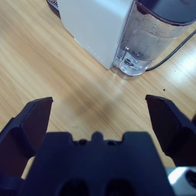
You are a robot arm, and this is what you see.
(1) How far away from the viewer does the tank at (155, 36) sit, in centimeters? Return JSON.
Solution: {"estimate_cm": 16.6}
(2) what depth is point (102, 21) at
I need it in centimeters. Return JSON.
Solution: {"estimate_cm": 20.2}
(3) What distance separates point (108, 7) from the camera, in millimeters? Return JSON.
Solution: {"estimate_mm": 176}
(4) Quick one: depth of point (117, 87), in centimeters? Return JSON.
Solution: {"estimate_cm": 29.7}
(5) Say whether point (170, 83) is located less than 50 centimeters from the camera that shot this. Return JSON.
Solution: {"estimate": true}
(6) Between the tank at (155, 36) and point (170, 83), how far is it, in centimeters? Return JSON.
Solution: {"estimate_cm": 18.6}
